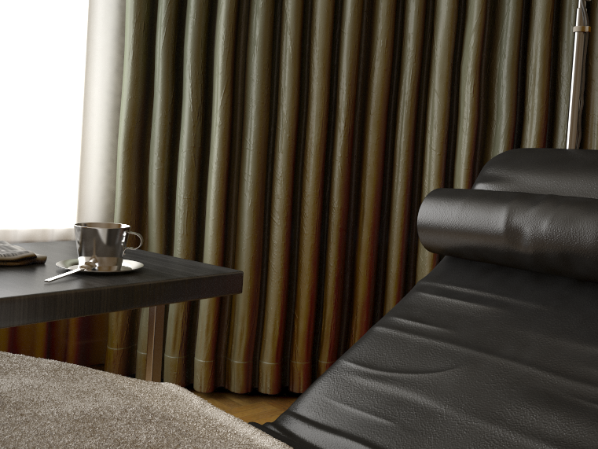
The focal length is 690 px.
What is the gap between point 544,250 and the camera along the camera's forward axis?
1117mm

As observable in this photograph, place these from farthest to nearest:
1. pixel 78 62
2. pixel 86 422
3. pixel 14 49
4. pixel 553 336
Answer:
pixel 78 62 → pixel 14 49 → pixel 553 336 → pixel 86 422

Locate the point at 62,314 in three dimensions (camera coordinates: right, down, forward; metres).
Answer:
(-0.35, 0.14, 1.08)

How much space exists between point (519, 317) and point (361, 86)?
4.03 ft

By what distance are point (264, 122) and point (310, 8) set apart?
1.31 ft

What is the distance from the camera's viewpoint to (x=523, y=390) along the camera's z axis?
3.26 ft

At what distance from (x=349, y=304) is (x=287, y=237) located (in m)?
0.32

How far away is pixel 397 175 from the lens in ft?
7.12

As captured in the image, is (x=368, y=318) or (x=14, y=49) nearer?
(x=14, y=49)

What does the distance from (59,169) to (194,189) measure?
1.37 feet

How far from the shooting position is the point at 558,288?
3.81 feet

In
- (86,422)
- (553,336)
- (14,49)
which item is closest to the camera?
(86,422)

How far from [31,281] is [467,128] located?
4.57 feet

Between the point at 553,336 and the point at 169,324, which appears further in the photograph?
the point at 169,324

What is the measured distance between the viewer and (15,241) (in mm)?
2082

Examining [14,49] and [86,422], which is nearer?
[86,422]

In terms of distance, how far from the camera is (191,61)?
6.91 feet

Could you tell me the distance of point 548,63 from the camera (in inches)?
80.0

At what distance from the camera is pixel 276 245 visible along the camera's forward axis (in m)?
2.14

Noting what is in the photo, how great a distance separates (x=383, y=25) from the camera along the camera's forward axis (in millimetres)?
2102

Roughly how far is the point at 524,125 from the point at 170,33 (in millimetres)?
1117

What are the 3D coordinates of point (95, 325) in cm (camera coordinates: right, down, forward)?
(-65, 32, 230)

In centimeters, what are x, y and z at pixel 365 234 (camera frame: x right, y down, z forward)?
(21, 3, 218)
